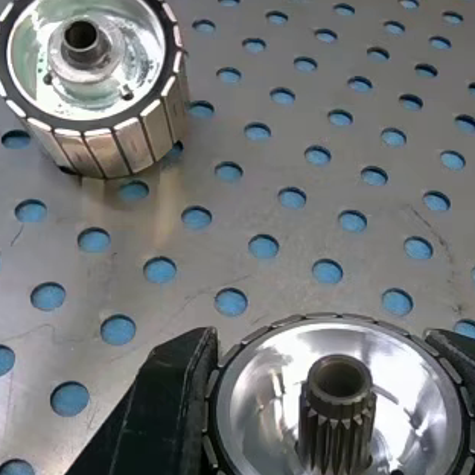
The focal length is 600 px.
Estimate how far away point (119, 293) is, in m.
0.120
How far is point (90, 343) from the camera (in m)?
0.114
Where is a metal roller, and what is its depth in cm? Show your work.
Position in the image: (86, 46)
Edge pixels: (25, 125), (172, 14)
Apparent span = √((172 - 25)² + (125 - 14)²) = 184 px
True span ≈ 3.8 cm
Depth = focal length × true span / apparent span = 600 × 3.8 / 184 = 12.4 cm
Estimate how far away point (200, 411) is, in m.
0.080
